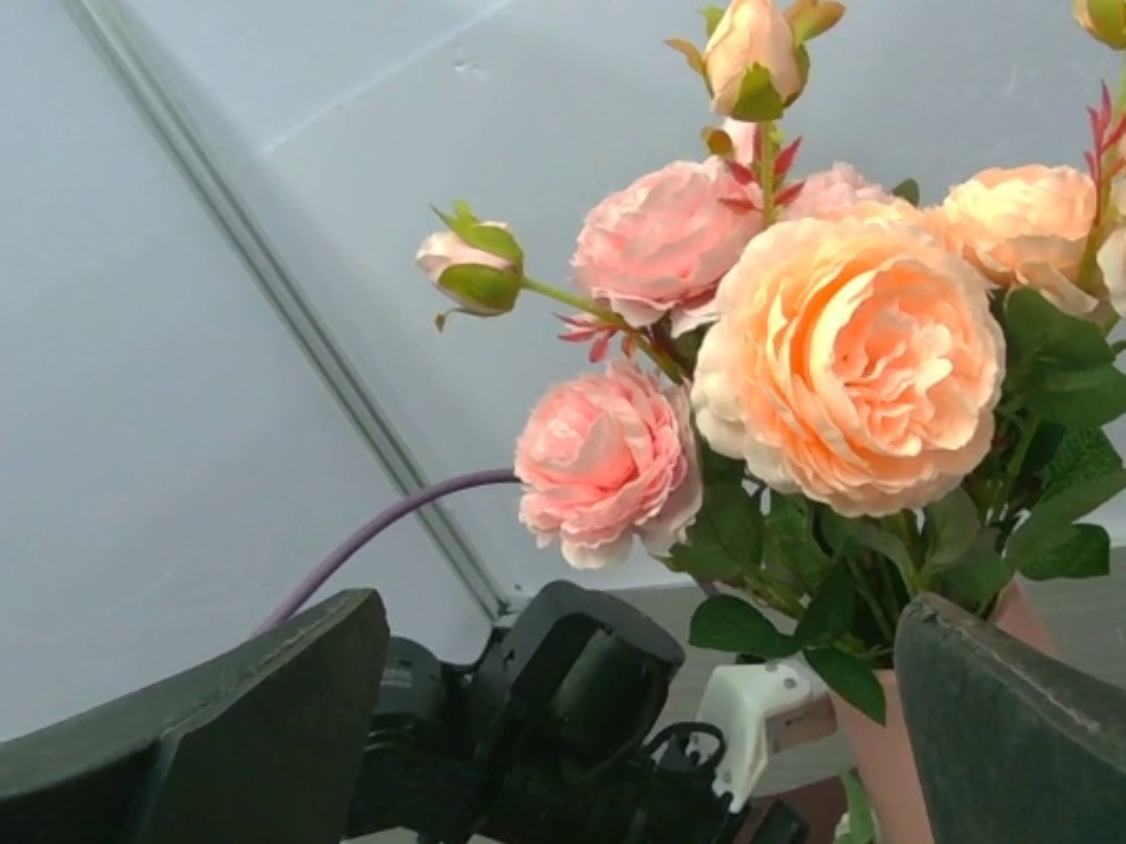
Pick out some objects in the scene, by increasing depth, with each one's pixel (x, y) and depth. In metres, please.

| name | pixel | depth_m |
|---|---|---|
| peach artificial flower | [855, 366] | 0.213 |
| peach artificial flower | [481, 281] | 0.259 |
| peach artificial flower | [743, 136] | 0.264 |
| peach artificial flower | [827, 193] | 0.267 |
| peach artificial flower | [656, 245] | 0.270 |
| peach artificial flower | [1030, 224] | 0.275 |
| peach artificial flower | [606, 461] | 0.286 |

